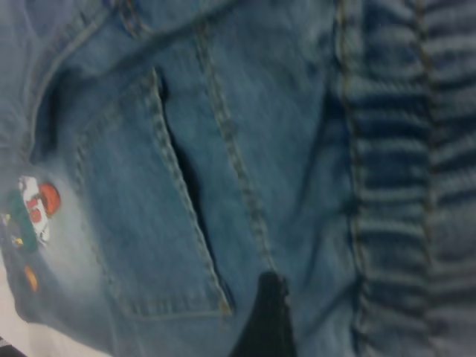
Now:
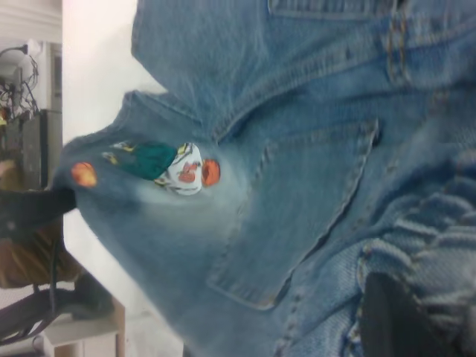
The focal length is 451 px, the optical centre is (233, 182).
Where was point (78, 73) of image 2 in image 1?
out of view
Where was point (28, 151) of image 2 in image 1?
out of view
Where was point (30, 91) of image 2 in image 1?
out of view
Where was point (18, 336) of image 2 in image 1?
out of view
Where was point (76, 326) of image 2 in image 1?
out of view
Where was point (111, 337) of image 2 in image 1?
out of view
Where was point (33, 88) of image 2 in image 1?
out of view
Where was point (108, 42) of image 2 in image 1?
out of view
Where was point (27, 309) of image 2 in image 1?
out of view
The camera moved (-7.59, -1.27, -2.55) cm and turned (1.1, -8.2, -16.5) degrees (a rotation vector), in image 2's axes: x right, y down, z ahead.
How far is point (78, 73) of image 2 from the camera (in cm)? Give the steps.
In image 1: out of view, so can't triangulate
Estimated depth ≈ 76.0 cm
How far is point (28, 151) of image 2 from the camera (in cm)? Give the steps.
In image 1: out of view, so can't triangulate
Estimated depth ≈ 176.7 cm
